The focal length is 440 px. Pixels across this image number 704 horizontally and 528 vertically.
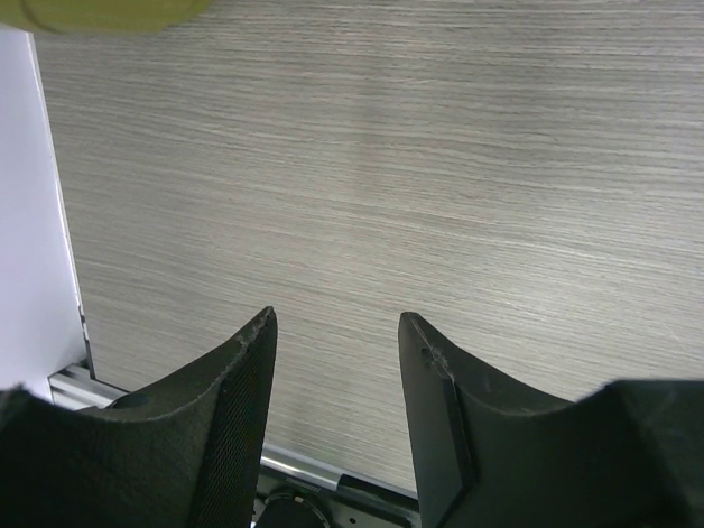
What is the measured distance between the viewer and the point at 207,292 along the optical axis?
0.359 metres

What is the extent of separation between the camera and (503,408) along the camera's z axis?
0.221 feet

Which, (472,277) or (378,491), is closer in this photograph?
(472,277)

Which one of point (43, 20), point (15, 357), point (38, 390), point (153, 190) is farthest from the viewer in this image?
point (38, 390)

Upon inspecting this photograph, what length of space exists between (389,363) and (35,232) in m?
0.375

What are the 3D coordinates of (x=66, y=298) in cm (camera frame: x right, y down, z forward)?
(-31.6, 3.9, 48.2)

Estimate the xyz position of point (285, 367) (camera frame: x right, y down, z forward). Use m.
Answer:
(-0.054, 0.084, 0.358)

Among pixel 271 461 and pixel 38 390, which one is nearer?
pixel 271 461

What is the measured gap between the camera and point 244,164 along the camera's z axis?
30.6 centimetres

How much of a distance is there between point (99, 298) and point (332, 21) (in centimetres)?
32.3

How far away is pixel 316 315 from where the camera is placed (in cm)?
33.0

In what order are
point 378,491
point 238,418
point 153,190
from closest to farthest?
point 238,418, point 153,190, point 378,491

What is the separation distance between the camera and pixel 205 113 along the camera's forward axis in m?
0.304

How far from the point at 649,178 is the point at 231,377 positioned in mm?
236

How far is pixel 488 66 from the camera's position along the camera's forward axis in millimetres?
235

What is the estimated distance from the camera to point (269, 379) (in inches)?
5.20

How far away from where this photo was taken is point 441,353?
0.338 ft

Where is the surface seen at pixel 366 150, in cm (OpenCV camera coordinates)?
(0.9, -7.0, 27.4)

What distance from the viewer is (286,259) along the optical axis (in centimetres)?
32.2

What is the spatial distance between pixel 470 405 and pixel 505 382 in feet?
0.059

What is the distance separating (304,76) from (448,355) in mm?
224

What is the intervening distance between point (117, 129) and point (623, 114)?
0.338 m

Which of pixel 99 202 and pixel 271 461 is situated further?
pixel 271 461
